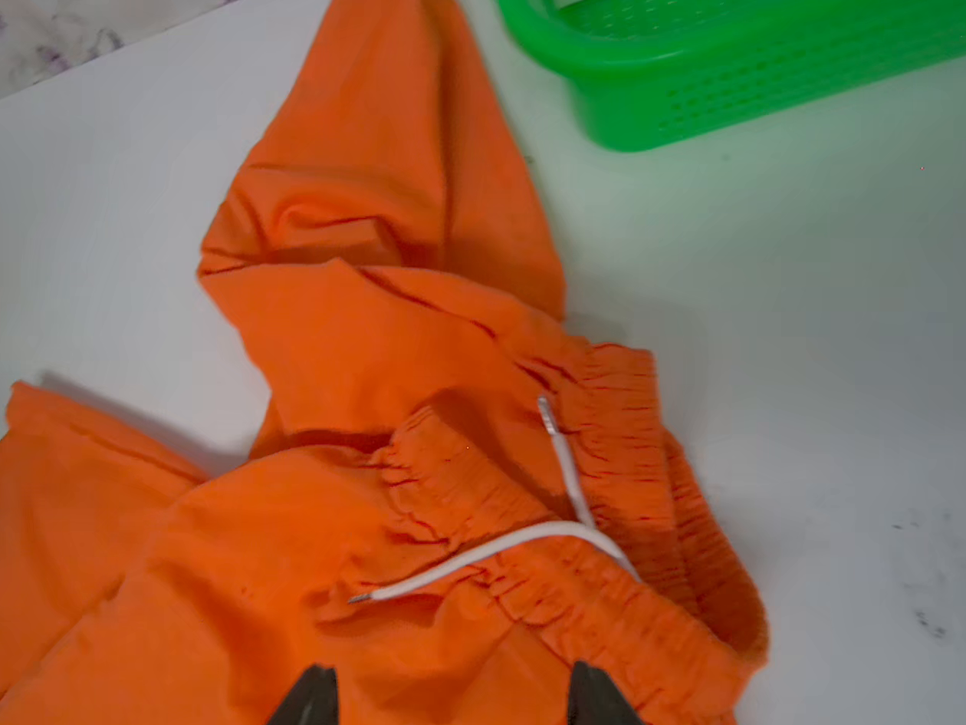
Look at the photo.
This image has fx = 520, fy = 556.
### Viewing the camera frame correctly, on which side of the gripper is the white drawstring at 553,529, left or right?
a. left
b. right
b

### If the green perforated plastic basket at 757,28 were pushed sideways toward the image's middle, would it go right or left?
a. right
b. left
b

